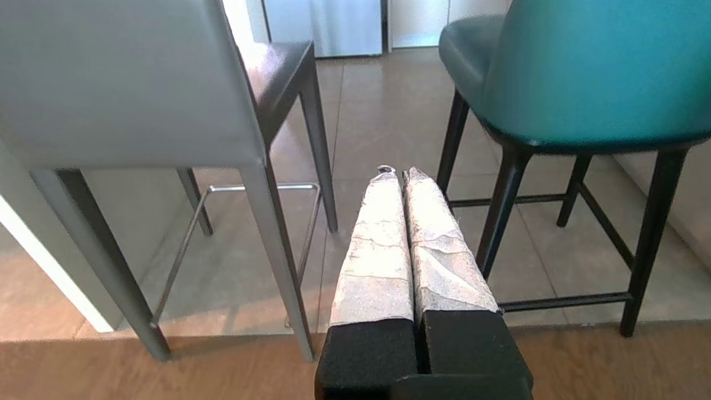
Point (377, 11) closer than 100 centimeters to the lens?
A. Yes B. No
B.
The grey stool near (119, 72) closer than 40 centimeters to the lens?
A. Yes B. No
B.
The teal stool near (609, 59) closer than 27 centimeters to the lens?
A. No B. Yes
A.
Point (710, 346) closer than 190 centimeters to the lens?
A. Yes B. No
A.
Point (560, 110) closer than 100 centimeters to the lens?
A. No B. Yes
B.
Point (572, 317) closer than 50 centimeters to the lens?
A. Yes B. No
B.
